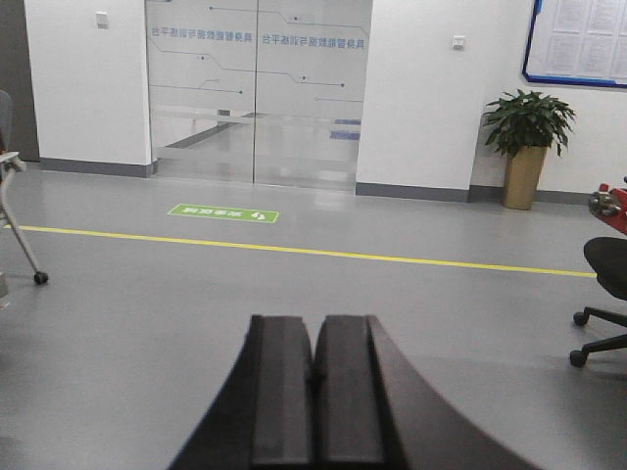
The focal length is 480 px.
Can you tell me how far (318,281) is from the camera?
91.68 inches

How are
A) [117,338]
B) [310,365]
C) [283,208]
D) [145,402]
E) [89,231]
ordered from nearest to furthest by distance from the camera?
[310,365] → [145,402] → [117,338] → [89,231] → [283,208]

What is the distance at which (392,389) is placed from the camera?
8.6 cm

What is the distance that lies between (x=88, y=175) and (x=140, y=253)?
1.916 meters

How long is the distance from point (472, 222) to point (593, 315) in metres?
1.337

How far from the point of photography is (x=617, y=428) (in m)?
1.462

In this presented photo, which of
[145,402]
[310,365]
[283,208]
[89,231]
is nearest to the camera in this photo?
[310,365]

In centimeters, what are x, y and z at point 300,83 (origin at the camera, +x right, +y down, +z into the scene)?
(-9.9, -110.2, 387.6)

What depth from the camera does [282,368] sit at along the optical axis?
0.094m

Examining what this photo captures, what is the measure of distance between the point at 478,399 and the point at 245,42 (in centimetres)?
319.4

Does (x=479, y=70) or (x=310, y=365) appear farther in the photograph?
(x=479, y=70)

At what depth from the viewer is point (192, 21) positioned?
3810 mm

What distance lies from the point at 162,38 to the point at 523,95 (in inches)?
112.13

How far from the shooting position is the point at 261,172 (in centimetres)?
409.3

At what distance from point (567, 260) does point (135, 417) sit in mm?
2413

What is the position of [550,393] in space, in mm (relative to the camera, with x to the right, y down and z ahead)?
(785, 571, 1612)

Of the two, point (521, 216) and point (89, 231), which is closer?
point (89, 231)

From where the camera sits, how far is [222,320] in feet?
6.326

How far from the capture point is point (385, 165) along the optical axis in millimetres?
3927

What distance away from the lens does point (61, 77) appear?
3.924 m

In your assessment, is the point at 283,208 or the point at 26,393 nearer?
the point at 26,393

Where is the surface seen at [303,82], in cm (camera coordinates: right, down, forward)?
(-7.6, -110.9, 387.2)

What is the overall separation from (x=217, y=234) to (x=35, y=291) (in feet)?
3.387
